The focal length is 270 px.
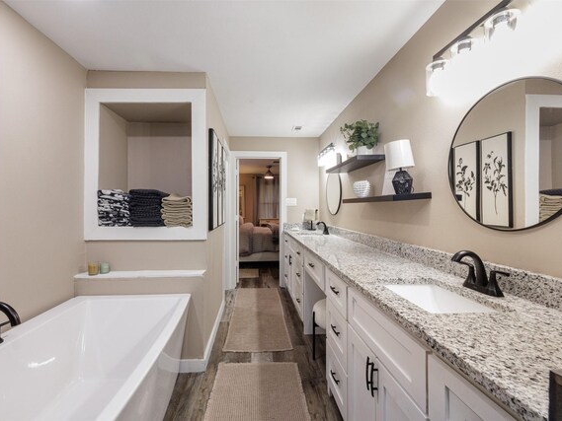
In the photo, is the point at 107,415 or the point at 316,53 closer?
the point at 107,415

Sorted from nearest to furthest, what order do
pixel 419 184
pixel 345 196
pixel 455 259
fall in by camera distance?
pixel 455 259
pixel 419 184
pixel 345 196

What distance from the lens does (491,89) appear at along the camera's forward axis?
1.19m

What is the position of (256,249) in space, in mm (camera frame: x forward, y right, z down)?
(5251, -497, 783)

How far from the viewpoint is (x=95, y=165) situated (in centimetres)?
200

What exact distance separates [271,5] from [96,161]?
1650 mm

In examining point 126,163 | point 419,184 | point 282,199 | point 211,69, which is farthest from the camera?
point 282,199

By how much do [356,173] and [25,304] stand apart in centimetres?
272

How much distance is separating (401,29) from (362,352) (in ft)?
5.96

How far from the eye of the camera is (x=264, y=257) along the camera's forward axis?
208 inches

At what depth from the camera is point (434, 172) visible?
1.57 meters

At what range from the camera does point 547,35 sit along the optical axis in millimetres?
980

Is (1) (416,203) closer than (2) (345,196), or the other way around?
(1) (416,203)

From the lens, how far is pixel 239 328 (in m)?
2.64

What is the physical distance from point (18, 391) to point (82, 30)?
6.51ft

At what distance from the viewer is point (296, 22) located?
1.54m

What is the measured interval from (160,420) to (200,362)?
0.72 m

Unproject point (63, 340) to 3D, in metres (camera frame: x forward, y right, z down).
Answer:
(1.54, -1.29, 0.77)

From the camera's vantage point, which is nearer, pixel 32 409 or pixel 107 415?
pixel 107 415

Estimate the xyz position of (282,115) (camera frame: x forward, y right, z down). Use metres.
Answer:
(3.12, 0.02, -1.11)

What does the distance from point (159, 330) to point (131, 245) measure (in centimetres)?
69

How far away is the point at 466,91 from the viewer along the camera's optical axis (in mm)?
1322

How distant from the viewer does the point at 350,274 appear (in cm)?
133
